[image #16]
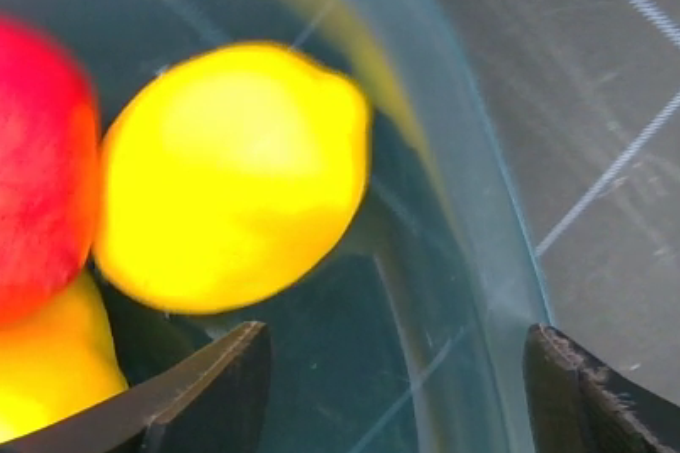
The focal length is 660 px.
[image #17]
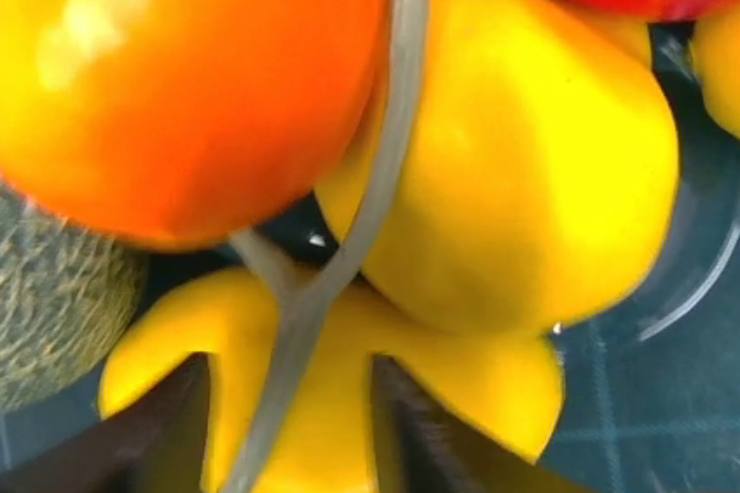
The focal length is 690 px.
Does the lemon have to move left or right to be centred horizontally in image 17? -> left
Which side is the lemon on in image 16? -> left
